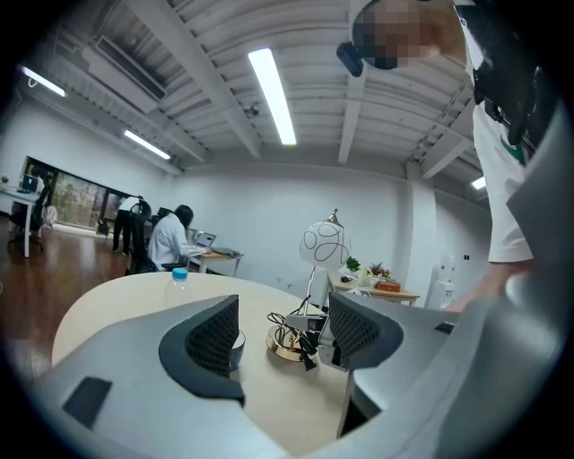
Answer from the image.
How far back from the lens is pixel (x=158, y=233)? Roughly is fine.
About 1.1 metres from the camera.
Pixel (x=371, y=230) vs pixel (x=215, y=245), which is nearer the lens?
Pixel (x=371, y=230) is closer to the camera.
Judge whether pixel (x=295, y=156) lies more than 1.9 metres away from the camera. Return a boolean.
True
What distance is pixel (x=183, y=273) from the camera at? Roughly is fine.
Approximately 0.2 metres.
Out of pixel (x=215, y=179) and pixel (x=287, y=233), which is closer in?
Looks like pixel (x=287, y=233).
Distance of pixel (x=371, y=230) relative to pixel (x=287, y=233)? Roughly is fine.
approx 1.6 metres
